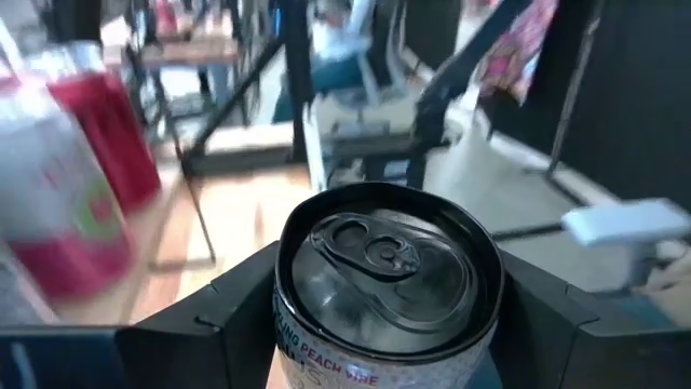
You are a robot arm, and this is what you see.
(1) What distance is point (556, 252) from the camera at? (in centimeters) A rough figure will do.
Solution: 163 centimeters from the camera.
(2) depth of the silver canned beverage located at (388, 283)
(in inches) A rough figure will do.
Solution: Around 3 inches.
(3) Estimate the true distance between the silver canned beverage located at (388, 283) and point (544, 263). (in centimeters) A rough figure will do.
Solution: The distance is about 176 centimeters.
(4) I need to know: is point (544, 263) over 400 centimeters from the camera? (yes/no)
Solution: no
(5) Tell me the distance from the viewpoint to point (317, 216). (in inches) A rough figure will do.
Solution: Approximately 4 inches.
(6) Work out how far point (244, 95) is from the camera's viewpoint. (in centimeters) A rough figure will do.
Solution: 56 centimeters, roughly.
